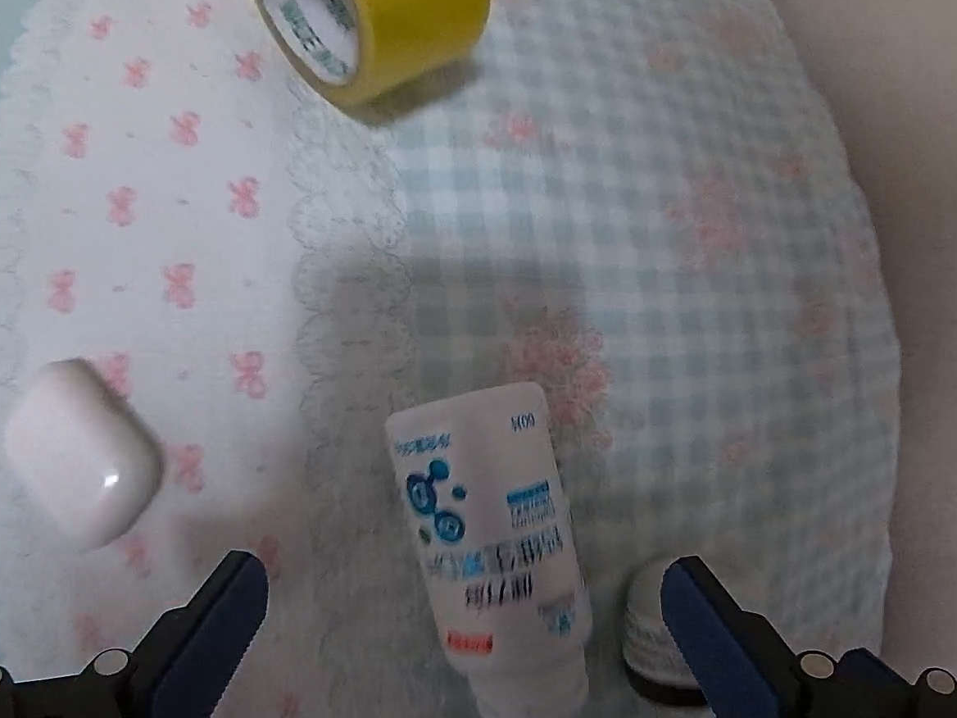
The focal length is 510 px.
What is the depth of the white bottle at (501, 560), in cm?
15.4
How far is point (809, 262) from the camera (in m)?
0.197
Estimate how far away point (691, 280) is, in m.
0.176
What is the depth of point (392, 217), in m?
0.146
